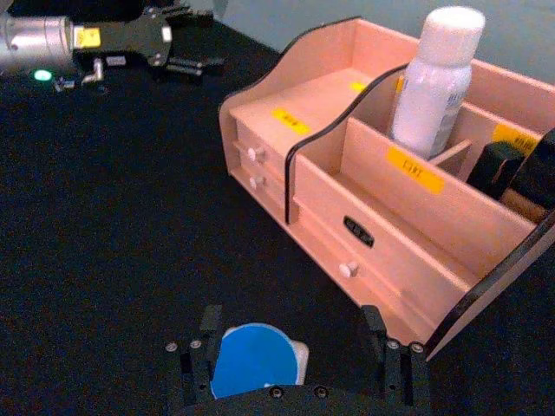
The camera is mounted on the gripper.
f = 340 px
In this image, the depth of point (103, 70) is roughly 34.6 cm.
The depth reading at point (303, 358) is 22.0 cm.
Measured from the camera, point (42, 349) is 26.3 cm away.
